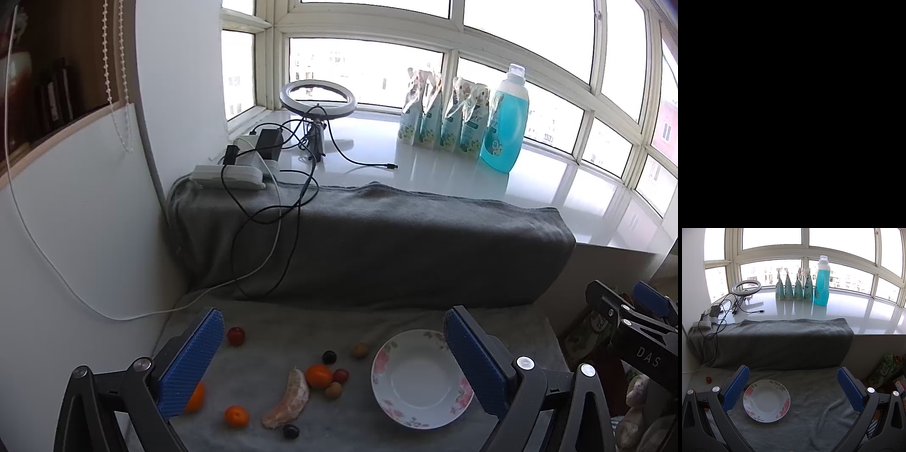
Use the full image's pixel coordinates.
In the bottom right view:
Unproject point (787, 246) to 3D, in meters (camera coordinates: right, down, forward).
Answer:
(-0.053, -0.837, 0.666)

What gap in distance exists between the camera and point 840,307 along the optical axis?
1.989 feet

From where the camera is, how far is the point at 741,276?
87.7 centimetres

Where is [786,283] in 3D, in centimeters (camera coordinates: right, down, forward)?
(-4.9, -35.9, 60.3)

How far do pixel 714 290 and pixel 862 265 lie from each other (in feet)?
4.803

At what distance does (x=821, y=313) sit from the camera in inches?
20.94

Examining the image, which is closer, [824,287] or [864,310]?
[824,287]

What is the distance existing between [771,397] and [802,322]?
33.0cm

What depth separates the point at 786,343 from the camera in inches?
15.34

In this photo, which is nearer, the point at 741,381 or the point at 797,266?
the point at 741,381

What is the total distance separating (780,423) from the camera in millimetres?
287

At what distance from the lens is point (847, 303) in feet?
2.282

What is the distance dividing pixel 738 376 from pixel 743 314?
508 mm

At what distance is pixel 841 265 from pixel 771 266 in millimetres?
727

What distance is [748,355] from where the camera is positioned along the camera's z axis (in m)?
0.427

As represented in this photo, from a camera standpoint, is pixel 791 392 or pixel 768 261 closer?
pixel 791 392

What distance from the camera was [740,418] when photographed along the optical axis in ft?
0.927
